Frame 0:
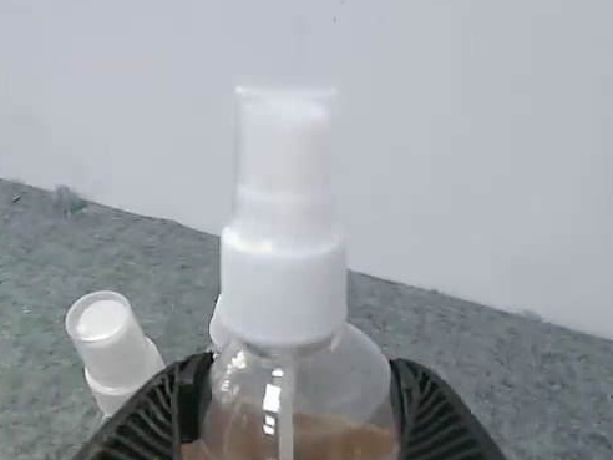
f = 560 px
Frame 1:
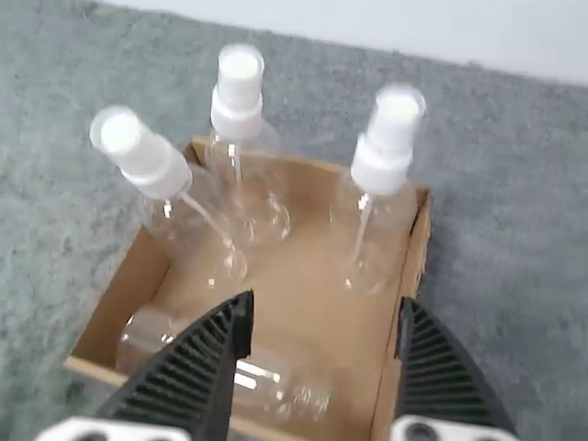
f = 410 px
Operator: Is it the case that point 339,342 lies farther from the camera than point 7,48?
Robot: No.
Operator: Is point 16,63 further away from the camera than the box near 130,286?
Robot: Yes.
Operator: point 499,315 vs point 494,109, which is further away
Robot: Point 494,109.
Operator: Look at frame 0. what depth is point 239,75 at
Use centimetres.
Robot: 39.9 cm.
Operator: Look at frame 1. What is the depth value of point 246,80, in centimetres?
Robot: 16.5 cm.
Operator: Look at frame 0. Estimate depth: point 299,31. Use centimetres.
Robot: 36.9 cm.
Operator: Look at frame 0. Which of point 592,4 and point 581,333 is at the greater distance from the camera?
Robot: Point 581,333.
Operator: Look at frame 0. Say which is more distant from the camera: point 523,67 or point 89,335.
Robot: Point 523,67.
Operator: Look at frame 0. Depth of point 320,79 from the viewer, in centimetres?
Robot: 37.7 cm.
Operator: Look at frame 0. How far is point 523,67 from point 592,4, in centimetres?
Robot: 4.5 cm.
